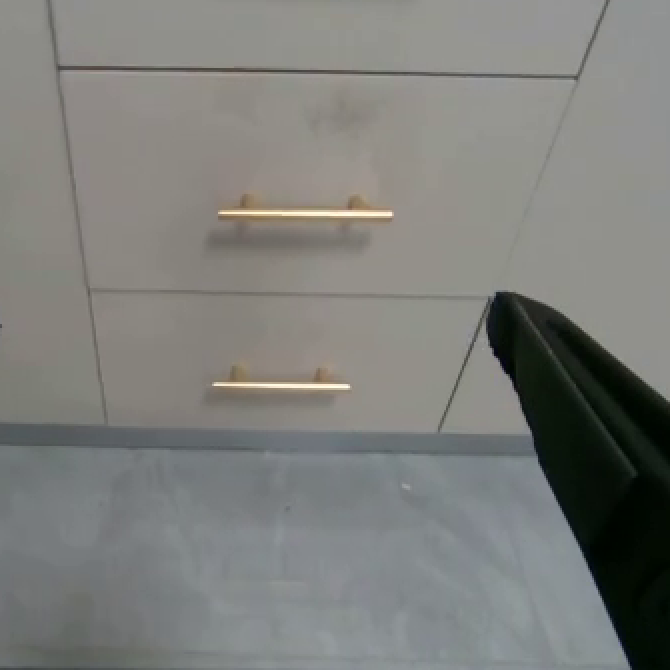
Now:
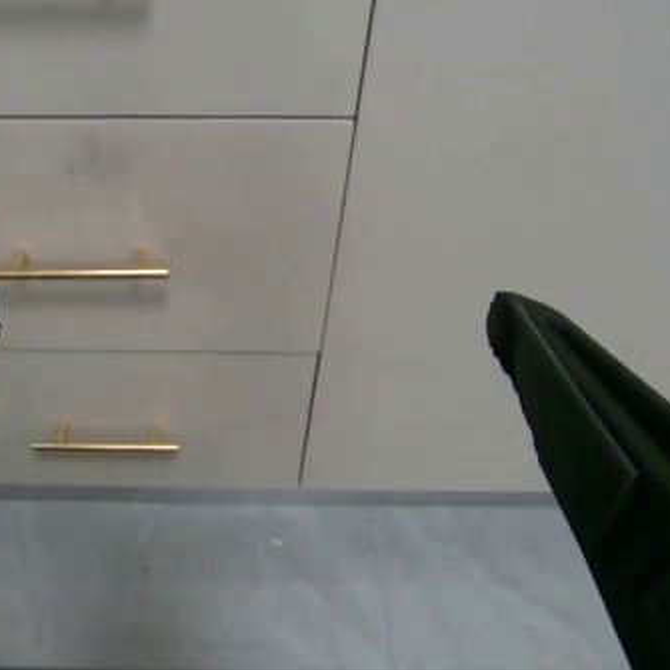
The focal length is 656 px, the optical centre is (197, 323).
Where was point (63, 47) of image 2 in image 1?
[343, 8]
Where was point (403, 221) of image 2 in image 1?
[594, 174]
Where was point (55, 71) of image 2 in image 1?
[329, 29]
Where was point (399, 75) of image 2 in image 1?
[625, 39]
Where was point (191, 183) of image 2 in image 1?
[418, 135]
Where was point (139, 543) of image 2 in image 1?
[293, 482]
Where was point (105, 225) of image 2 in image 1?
[331, 173]
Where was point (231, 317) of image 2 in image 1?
[418, 263]
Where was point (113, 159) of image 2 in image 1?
[357, 111]
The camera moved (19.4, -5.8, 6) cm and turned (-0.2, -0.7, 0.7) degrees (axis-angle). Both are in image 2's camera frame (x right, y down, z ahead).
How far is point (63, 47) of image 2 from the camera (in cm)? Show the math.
In image 1: (343, 8)
Lens distortion: small
Corrected for the turn = (343, 8) rotated by (0.2, 0.7, -0.7) degrees = (348, 2)
Parallax in x = 348 - 63 = 285 px
Pixels from centre = 348 - 197 = 151 px
Depth = (focal length × move right - pixels from centre × move ahead) / parallax = (656 × 19.4 - 151 × 6) / 285 = (12726.4 - 906) / 285 = 11820.4 / 285 = 41.5 cm
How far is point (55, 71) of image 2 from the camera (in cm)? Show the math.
In image 1: (329, 29)
Lens distortion: small
Corrected for the turn = (329, 29) rotated by (0.2, 0.7, -0.7) degrees = (334, 24)
Parallax in x = 334 - 55 = 279 px
Pixels from centre = 334 - 197 = 137 px
Depth = (focal length × move right - pixels from centre × move ahead) / parallax = (656 × 19.4 - 137 × 6) / 279 = (12726.4 - 822) / 279 = 11904.4 / 279 = 42.7 cm
